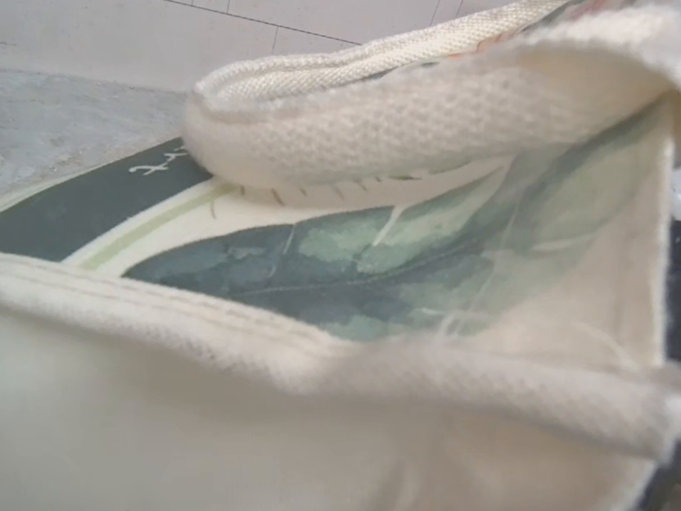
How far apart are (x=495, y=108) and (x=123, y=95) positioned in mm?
497

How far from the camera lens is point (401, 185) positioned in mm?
120

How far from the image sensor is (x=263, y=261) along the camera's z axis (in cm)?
12.8

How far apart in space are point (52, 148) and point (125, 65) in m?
0.184

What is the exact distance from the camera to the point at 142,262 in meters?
0.137

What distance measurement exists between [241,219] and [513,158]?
0.069 metres

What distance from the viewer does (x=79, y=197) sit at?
0.536ft

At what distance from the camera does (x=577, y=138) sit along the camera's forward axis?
0.093 m

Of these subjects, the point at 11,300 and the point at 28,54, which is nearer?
the point at 11,300

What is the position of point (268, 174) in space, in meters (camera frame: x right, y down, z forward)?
(-0.017, -0.019, 0.138)

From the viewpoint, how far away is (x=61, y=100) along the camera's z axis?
48.4cm

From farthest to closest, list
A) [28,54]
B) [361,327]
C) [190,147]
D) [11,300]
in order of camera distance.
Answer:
[28,54]
[190,147]
[11,300]
[361,327]

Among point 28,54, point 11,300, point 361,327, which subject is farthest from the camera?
point 28,54

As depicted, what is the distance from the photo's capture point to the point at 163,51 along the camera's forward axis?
583 millimetres

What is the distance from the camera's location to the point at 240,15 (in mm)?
599

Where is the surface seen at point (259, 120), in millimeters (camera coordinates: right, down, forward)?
(-19, -30, 136)

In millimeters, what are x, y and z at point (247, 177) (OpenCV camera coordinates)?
(-23, -18, 143)

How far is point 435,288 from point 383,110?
0.118ft

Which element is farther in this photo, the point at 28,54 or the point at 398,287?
the point at 28,54

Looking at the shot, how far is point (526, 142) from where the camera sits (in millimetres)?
97

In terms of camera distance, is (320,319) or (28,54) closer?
(320,319)

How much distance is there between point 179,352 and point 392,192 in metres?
0.054
